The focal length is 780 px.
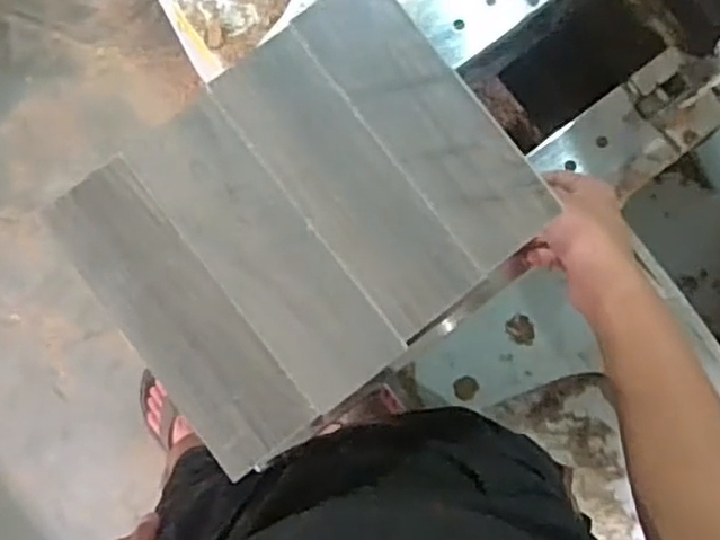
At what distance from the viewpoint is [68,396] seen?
1423mm

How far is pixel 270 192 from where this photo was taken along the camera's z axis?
0.478m

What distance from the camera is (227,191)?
0.478 meters

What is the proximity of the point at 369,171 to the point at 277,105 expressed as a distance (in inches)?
2.76

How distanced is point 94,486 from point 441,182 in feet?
3.842

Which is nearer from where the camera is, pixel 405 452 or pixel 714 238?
pixel 405 452

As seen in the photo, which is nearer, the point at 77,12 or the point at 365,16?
the point at 365,16

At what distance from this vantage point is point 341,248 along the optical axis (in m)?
0.477

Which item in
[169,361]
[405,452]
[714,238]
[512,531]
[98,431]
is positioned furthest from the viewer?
[98,431]

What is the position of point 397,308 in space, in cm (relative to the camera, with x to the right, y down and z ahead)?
(2.3, 2.3, 47.7)

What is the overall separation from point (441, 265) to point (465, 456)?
16.4 centimetres

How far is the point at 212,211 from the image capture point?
1.567 feet

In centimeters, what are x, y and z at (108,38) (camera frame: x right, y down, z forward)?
(-46.3, -42.6, 142.8)

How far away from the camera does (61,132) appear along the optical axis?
4.659 ft

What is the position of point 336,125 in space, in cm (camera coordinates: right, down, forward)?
(-1.5, -8.9, 48.1)

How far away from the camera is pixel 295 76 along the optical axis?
48.2cm

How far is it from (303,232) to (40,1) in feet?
3.954

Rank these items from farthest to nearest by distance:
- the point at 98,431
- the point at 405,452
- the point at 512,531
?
1. the point at 98,431
2. the point at 405,452
3. the point at 512,531

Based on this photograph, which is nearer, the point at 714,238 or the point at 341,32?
the point at 341,32

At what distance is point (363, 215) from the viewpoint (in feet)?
1.572

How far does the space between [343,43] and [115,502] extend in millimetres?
1175

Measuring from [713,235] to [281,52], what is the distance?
569 mm

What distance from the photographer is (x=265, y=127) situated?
0.479 meters
